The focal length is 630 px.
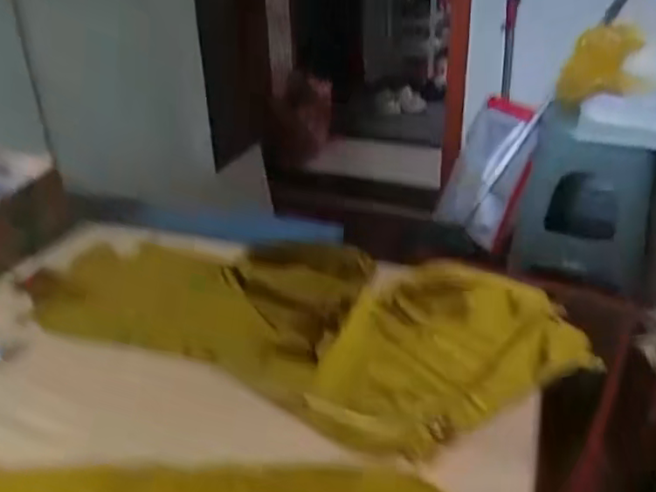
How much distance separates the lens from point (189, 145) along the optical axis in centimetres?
64.2

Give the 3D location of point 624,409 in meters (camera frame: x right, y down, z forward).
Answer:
(0.382, 0.210, 0.806)

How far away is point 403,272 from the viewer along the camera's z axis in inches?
21.50

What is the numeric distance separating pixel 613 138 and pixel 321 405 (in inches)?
62.55

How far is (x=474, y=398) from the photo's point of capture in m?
0.415

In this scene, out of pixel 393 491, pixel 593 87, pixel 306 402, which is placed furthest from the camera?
pixel 593 87

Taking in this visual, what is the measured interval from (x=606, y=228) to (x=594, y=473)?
1.396m

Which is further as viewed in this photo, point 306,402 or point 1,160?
point 1,160

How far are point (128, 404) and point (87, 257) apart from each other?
0.176m

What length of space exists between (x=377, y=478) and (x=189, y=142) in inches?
15.77

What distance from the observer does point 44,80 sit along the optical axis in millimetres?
625

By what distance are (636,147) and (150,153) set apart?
152.9cm

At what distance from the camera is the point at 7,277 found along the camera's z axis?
0.572 m

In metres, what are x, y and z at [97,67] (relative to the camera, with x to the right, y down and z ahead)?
(-0.210, -0.162, 0.572)

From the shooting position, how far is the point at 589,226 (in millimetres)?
2023

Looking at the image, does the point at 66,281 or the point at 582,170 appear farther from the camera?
the point at 582,170

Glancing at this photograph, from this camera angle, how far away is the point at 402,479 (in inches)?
14.14

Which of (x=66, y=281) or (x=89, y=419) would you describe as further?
(x=66, y=281)

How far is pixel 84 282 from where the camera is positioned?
0.545m

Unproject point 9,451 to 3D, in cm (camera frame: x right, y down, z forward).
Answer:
(-19.9, 12.8, 40.2)

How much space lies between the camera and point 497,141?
82.78 inches

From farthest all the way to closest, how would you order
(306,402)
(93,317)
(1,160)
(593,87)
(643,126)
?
(593,87), (643,126), (1,160), (93,317), (306,402)

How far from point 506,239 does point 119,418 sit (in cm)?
178.2
